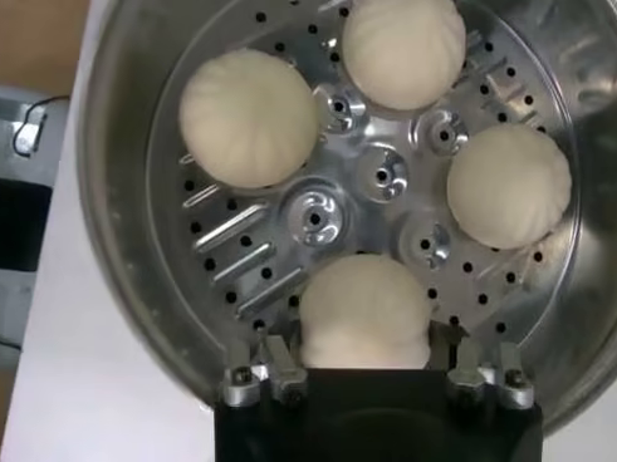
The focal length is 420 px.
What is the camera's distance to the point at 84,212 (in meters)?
0.174

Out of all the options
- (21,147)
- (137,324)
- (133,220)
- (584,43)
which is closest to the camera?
(137,324)

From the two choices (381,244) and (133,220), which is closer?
(133,220)

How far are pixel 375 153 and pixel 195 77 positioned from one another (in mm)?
111

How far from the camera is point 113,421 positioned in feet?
1.217

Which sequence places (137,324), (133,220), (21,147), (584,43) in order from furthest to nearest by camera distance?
(21,147) > (584,43) > (133,220) > (137,324)

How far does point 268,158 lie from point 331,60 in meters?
0.088

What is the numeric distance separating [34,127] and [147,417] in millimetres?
790

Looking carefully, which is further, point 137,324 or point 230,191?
point 230,191

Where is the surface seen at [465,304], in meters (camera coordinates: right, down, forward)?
(0.100, 0.047, 0.257)

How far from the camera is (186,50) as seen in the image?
0.248 meters

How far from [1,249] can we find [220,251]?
780 mm

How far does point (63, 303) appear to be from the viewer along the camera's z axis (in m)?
0.378

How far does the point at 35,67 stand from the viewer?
1.147 m

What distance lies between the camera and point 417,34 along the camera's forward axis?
223mm

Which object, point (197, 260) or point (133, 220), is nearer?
point (133, 220)

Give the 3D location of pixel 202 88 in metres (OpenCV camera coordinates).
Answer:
(-0.052, -0.071, 0.215)

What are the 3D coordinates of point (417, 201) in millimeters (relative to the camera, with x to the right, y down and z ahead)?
(69, -19, 259)

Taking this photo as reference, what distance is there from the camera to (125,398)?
373 millimetres

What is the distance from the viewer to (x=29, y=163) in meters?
0.897

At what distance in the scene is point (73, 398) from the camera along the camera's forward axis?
0.371m

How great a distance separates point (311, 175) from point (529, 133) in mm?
130

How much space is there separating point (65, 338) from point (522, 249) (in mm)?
374
